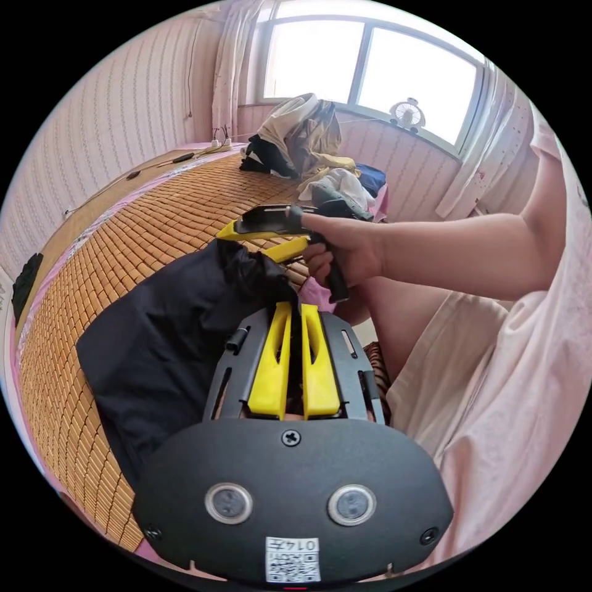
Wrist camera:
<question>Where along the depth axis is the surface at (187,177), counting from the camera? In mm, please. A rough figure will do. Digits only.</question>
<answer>550</answer>
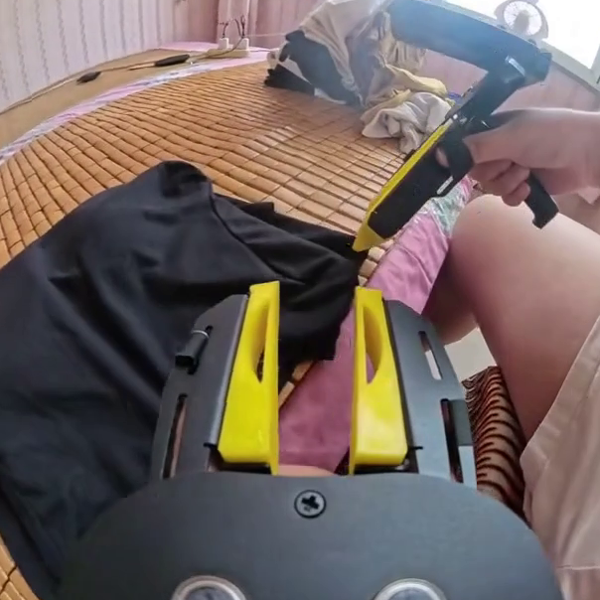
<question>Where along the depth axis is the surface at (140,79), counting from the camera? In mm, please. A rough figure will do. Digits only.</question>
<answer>679</answer>
